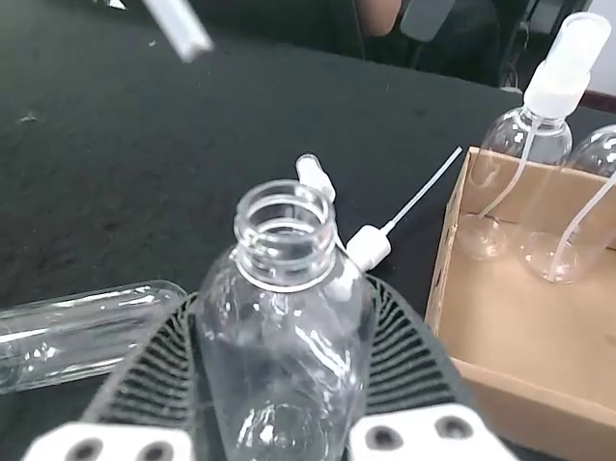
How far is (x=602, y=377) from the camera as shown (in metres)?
0.256

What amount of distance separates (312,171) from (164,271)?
124 mm

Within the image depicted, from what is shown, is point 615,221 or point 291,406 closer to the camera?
point 291,406

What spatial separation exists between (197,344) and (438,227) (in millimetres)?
257

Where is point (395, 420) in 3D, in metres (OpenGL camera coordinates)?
(0.015, -0.033, -0.077)

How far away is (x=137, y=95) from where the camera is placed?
42.8 cm

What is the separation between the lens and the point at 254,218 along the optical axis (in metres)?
0.094

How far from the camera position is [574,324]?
0.918ft

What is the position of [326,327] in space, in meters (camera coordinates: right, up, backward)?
(0.004, -0.023, -0.104)

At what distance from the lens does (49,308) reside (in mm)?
254

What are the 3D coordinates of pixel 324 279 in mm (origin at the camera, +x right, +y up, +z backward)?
(4, -11, -102)

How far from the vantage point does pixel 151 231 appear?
320 mm

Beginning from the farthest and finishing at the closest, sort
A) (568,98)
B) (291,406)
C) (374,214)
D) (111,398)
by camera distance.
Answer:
1. (374,214)
2. (568,98)
3. (291,406)
4. (111,398)

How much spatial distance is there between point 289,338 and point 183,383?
2.5 cm

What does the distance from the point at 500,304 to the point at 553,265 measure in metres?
0.050

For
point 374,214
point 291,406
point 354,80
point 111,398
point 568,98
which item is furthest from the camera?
point 354,80

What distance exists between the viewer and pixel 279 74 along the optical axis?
45.5 cm

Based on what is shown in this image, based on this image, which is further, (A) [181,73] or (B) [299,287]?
(A) [181,73]

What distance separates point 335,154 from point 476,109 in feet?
0.501

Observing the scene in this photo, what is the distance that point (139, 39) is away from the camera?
1.641 feet

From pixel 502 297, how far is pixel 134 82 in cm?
39.1

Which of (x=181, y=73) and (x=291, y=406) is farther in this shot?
(x=181, y=73)

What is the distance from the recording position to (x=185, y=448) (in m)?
0.073
